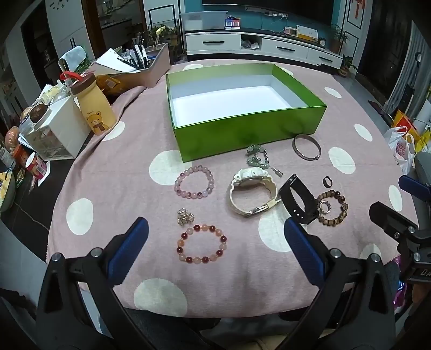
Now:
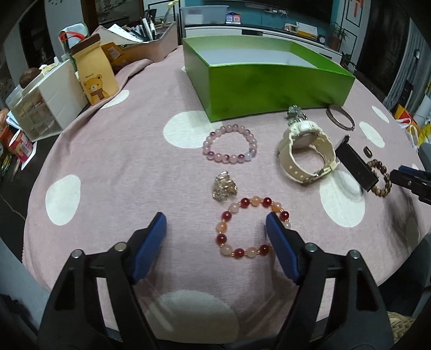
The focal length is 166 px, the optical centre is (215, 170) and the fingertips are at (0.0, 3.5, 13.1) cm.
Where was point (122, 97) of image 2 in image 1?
[119, 130]
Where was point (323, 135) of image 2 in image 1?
[268, 177]
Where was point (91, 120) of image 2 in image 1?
[95, 151]
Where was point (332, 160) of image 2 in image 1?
[273, 198]
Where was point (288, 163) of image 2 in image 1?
[230, 203]
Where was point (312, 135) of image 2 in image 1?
[256, 179]
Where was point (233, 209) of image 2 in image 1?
[189, 231]
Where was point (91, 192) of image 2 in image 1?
[101, 213]
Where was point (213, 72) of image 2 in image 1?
[178, 131]
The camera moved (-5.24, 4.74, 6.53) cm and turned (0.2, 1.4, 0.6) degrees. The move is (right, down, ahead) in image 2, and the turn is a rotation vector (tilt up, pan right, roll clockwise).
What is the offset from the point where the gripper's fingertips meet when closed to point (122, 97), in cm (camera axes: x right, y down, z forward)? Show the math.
Same point in image 1: (119, 130)
Lens distortion: too large to triangulate
Depth ≈ 24.9 cm
Right of the camera ≈ -17.1 cm
Down from the camera ≈ -13.6 cm
From the fingertips = (right, down, depth) - fingertips = (-17.1, -13.6, 24.9) - (0.0, 3.5, 13.1) = (-17.1, -17.1, 11.8) cm
Between the fingers? no
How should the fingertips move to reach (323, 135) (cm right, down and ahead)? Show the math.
Same point in image 1: (268, 177)
Lens distortion: too large to triangulate
Depth ≈ 15.1 cm
Right of the camera ≈ 11.9 cm
Down from the camera ≈ -3.8 cm
From the fingertips = (right, down, depth) - fingertips = (11.9, -3.8, 15.1) - (0.0, 3.5, 13.1) = (11.9, -7.3, 2.0) cm
Between the fingers? no
